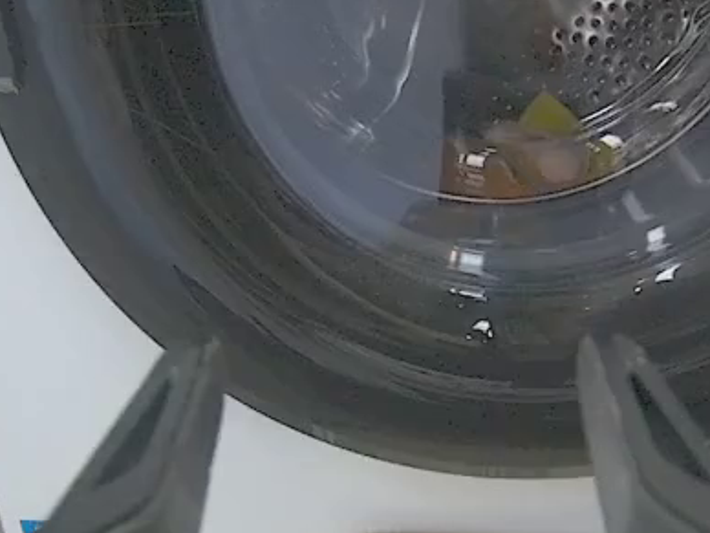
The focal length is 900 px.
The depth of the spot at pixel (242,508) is 56 cm.
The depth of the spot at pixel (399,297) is 47 cm.
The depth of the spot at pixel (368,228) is 48 cm.
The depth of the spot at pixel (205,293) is 45 cm.
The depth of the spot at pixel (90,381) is 52 cm.
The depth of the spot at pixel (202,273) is 44 cm.
